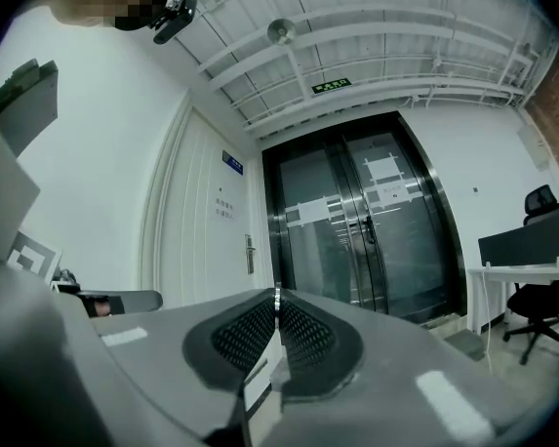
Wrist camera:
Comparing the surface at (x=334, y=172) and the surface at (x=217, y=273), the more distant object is the surface at (x=334, y=172).
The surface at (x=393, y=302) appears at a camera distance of 103.4 centimeters.
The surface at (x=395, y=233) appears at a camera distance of 114.6 centimeters.
